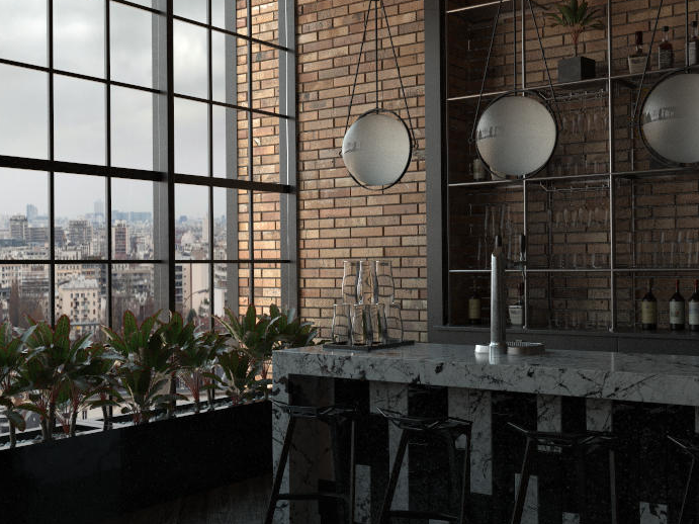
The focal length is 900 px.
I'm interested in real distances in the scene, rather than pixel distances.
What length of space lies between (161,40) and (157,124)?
531mm

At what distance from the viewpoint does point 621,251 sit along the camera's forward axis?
5587 mm

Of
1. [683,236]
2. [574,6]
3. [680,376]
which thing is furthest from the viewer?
[574,6]

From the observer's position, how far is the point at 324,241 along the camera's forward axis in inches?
257

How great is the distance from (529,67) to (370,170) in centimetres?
229

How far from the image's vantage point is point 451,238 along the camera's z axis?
6.03 meters

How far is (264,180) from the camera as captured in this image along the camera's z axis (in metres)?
6.50

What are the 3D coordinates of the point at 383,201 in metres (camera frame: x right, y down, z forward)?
(0.24, -0.42, 6.20)

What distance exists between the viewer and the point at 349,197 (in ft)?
21.0

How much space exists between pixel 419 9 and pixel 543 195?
151cm

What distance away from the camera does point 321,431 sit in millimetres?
4309

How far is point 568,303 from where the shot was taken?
5.81m

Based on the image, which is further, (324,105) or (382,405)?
(324,105)

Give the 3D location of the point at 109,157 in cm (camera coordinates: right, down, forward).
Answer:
(-143, -62, 541)

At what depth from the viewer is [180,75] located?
19.3 feet

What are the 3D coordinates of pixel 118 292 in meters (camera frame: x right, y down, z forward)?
(-1.39, 0.19, 5.47)

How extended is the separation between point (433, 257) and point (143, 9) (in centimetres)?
242

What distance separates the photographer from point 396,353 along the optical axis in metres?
4.01

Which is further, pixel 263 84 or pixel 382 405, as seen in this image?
pixel 263 84

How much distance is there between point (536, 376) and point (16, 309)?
2.94m

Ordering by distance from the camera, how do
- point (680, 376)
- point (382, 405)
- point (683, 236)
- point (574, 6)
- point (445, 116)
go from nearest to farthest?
point (680, 376) < point (382, 405) < point (683, 236) < point (574, 6) < point (445, 116)

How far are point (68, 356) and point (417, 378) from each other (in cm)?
189
